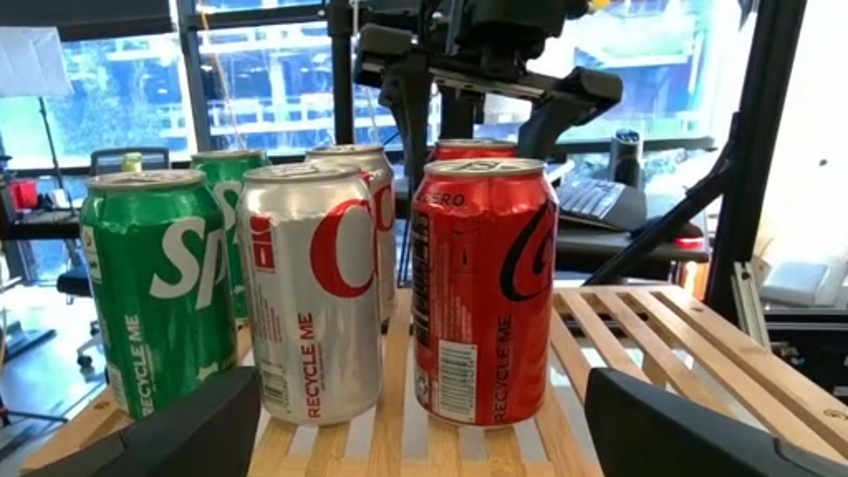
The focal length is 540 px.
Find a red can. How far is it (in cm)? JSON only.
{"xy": [484, 207], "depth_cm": 21.8}
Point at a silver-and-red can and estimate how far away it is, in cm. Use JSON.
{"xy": [303, 209], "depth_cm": 22.7}
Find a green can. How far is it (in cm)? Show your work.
Location: (153, 221)
Endpoints: (97, 301), (229, 276)
Size in pixels = sqrt((229 - 97)^2 + (301 - 276)^2) = 134 px
Real size ≈ 6.0 cm
Depth = focal length * real size / size in pixels = 540 * 6.0 / 134 = 24.2 cm
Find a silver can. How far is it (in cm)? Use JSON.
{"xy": [381, 173], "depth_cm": 35.6}
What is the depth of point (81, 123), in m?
3.42
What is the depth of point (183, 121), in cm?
341.8
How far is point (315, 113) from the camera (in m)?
3.39
